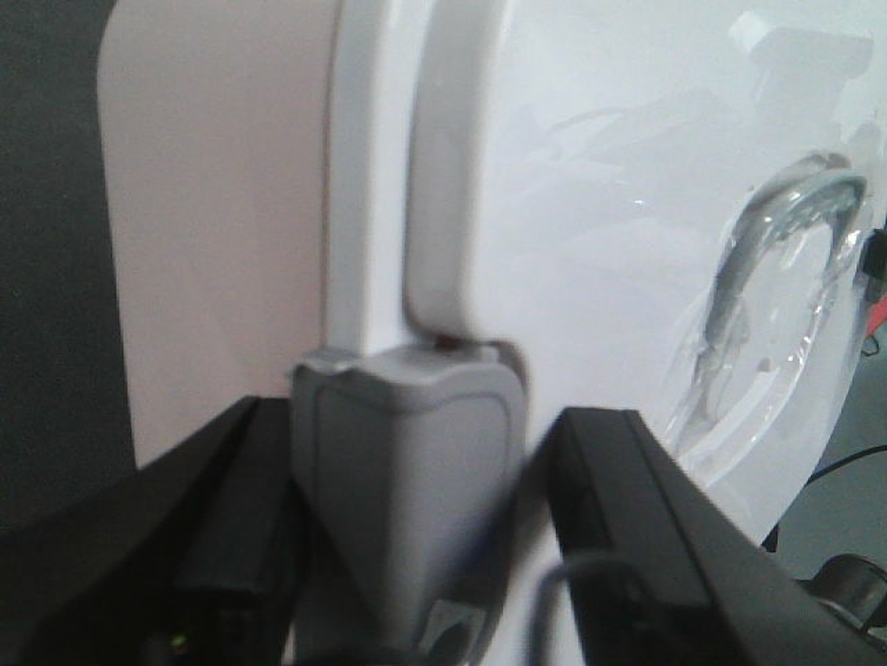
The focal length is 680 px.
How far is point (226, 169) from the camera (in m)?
0.097
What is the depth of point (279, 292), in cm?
9.6
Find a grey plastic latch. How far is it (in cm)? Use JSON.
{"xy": [408, 450], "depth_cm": 8.2}
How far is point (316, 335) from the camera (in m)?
0.093
